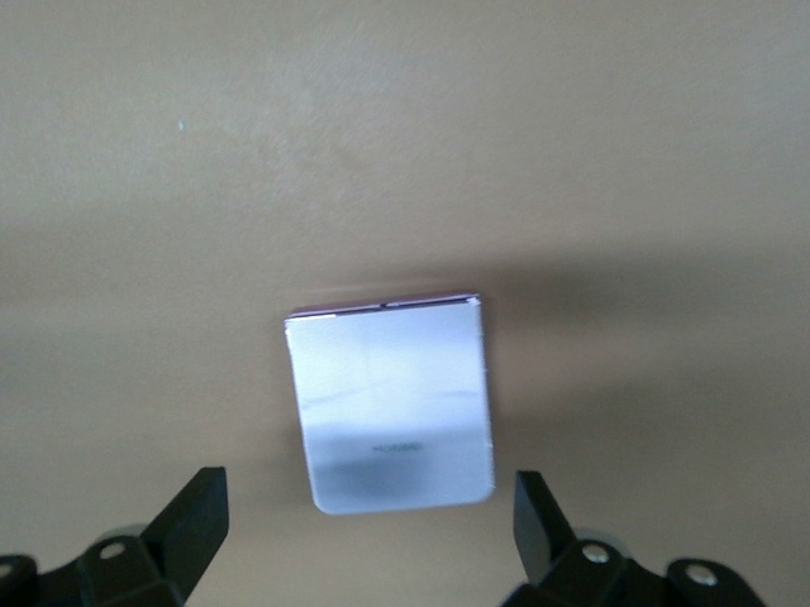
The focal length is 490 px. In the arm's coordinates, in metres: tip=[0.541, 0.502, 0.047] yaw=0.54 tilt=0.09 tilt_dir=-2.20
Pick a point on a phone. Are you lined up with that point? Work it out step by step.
Phone: pixel (389, 405)
Going straight down, the gripper lands at: (385, 450)
Error right in the image ≈ 0.002 m
Error up in the image ≈ 0.017 m
Image right, in the arm's axes = (cos(yaw), sin(yaw)) = (cos(0.54), sin(0.54)) = (0.858, 0.514)
Image up, in the arm's axes = (-sin(yaw), cos(yaw)) = (-0.514, 0.858)
Move = error right × image right + error up × image up = 0.002 × (0.858, 0.514) + 0.017 × (-0.514, 0.858) = (-0.007, 0.016) m
Target = tip + move = (0.541, 0.502) + (-0.007, 0.016) = (0.534, 0.518) m
Distance to move = √((-0.007)² + 0.016²) = 0.017 m
Lined up (within 0.02 m)? 0.017 < 0.02, so yes
